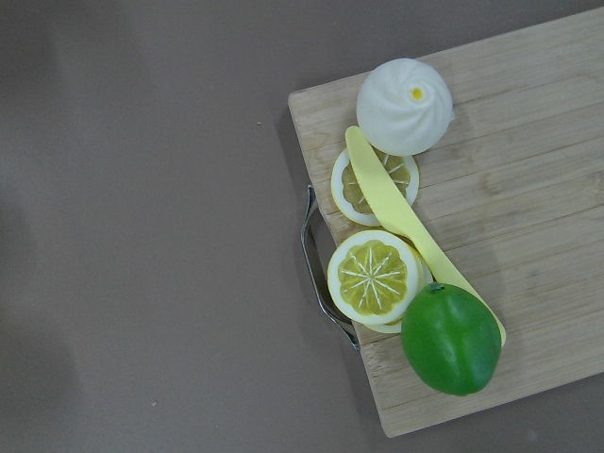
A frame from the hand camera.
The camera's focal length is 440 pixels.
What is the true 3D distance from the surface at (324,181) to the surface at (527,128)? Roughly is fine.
143 mm.
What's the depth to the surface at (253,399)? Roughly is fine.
305 mm.
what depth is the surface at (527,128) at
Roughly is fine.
298 mm.
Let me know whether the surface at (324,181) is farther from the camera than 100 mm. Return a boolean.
True
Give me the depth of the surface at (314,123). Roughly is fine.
294 mm.
